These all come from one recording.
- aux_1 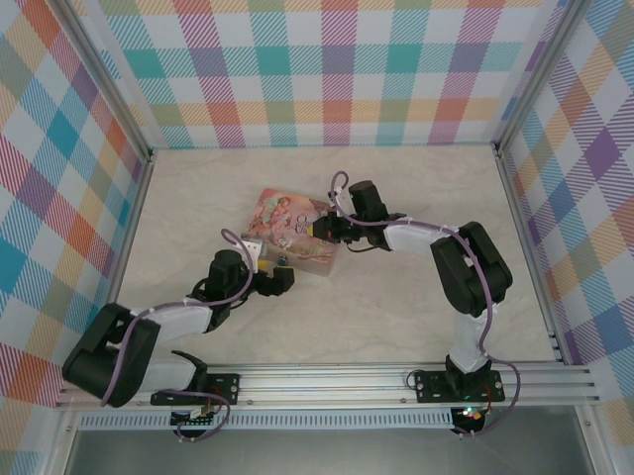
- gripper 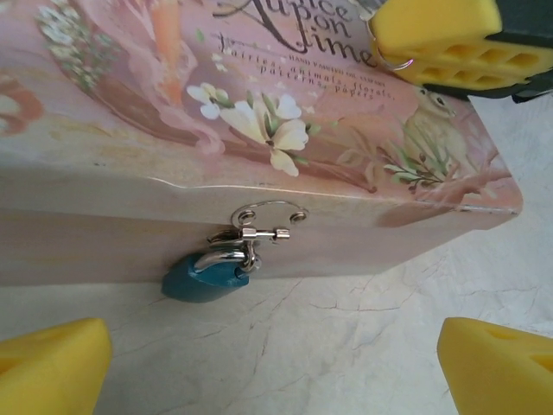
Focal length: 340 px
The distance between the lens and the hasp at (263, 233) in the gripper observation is 103 millimeters.
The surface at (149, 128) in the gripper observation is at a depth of 78 millimeters.
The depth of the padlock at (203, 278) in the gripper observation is 122 millimeters.
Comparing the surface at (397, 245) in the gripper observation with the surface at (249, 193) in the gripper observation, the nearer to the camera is the surface at (249, 193) in the gripper observation.
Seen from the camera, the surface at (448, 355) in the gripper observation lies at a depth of 90 millimeters.
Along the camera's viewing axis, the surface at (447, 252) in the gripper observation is 242 millimeters out.
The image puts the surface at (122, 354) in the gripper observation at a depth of 129 millimeters.
